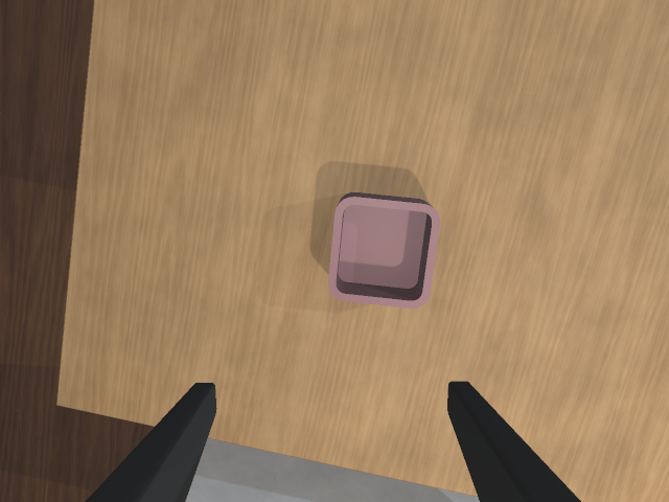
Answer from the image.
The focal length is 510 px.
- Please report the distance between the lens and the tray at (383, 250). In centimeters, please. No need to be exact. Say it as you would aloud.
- Forty-eight centimetres
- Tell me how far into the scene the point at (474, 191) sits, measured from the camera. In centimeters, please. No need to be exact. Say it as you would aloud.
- Forty-six centimetres
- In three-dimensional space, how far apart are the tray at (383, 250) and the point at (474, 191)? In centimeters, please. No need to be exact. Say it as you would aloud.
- Ten centimetres
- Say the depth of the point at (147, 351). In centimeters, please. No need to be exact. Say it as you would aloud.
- Fifty-two centimetres
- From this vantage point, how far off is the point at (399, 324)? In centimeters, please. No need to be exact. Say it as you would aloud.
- Forty-nine centimetres
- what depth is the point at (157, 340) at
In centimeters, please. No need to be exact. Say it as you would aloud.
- Fifty-one centimetres
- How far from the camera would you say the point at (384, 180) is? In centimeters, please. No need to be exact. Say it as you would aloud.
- Forty-seven centimetres
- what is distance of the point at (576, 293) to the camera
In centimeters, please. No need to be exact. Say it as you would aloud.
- Forty-eight centimetres
